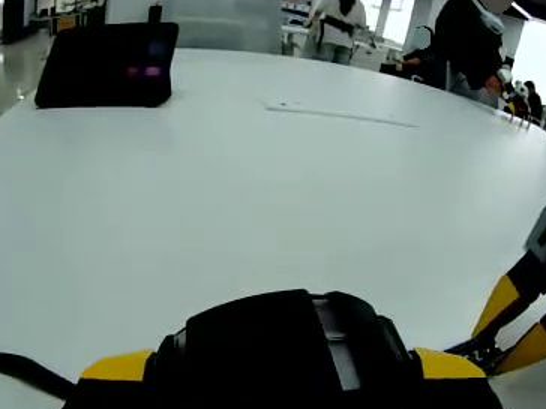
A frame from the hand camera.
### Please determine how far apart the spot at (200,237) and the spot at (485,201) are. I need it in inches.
About 14.5 in.

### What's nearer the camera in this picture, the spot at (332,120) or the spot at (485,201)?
The spot at (485,201).

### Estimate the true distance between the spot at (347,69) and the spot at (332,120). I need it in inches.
About 26.4 in.

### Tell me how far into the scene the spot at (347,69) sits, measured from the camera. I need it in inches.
About 41.4 in.

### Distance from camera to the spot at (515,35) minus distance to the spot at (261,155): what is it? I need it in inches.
About 158.6 in.

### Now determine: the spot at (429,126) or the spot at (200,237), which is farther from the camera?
The spot at (429,126).

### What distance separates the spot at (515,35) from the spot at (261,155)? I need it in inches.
About 285.5 in.

